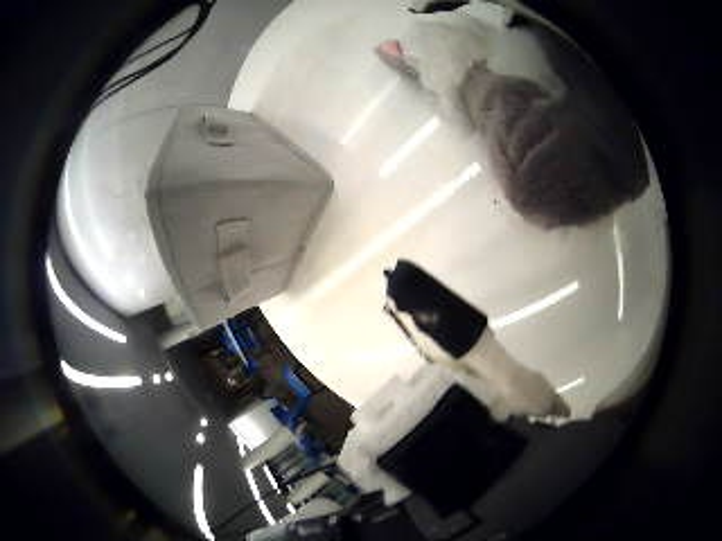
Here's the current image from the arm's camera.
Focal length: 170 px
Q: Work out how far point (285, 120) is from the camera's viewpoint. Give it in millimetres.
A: 179 mm
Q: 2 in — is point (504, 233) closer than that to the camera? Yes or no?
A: No
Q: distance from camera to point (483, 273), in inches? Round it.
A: 4 in
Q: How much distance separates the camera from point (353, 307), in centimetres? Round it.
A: 20 cm
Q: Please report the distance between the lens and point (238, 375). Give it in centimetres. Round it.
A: 485 cm
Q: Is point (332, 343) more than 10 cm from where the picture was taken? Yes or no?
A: Yes
